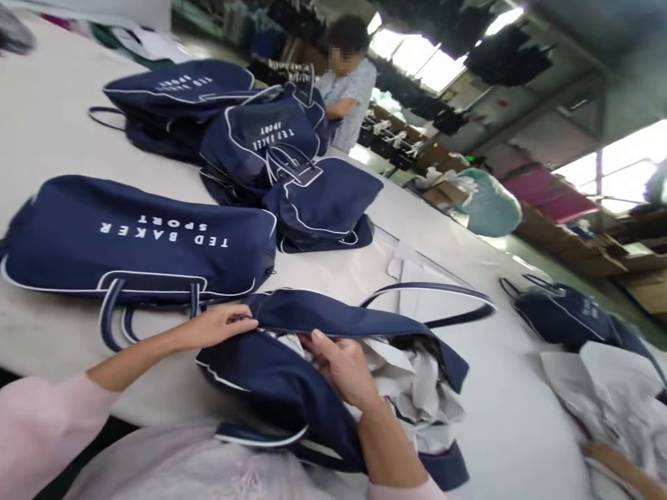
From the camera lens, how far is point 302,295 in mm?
338

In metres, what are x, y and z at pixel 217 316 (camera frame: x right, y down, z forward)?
(-0.172, 0.130, 0.298)

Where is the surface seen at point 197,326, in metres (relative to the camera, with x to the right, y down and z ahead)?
(-0.186, 0.139, 0.273)

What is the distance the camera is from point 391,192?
4.766ft

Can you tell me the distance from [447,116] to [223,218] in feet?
8.348

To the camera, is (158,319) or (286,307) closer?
(286,307)

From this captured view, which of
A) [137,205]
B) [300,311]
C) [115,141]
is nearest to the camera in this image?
[300,311]

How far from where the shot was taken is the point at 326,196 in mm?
714

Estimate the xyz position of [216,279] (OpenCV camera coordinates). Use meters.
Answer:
(-0.279, 0.093, 0.483)

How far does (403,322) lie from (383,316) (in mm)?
33

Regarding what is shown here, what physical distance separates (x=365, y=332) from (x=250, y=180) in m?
0.545

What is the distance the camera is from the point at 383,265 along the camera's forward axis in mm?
967

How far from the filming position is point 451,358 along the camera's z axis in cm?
43.3

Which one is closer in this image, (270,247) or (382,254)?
(270,247)

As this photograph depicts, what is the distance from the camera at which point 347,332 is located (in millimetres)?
315

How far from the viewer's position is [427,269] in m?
1.140

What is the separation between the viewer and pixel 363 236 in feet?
3.030

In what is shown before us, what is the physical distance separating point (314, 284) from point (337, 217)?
12.35 inches

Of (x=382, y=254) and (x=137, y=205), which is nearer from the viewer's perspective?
(x=137, y=205)

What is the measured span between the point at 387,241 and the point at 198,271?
2.835 feet

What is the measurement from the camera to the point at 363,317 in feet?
1.136

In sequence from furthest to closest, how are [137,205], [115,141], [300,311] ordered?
1. [115,141]
2. [137,205]
3. [300,311]

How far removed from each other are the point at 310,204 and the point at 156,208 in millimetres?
399
